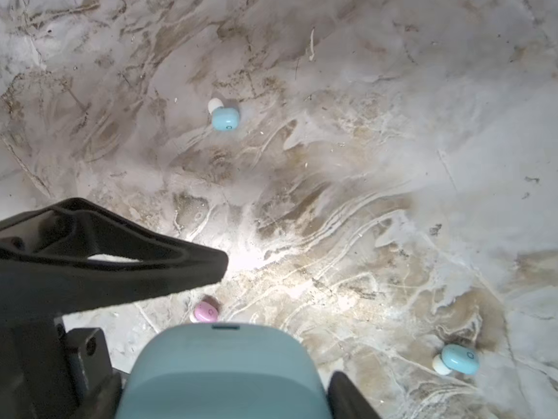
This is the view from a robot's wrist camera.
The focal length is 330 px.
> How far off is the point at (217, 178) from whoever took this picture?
263mm
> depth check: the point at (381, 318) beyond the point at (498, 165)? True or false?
true
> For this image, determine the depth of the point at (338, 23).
225mm
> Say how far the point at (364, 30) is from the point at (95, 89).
222mm
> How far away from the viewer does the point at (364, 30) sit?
224mm
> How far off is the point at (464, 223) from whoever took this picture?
240mm
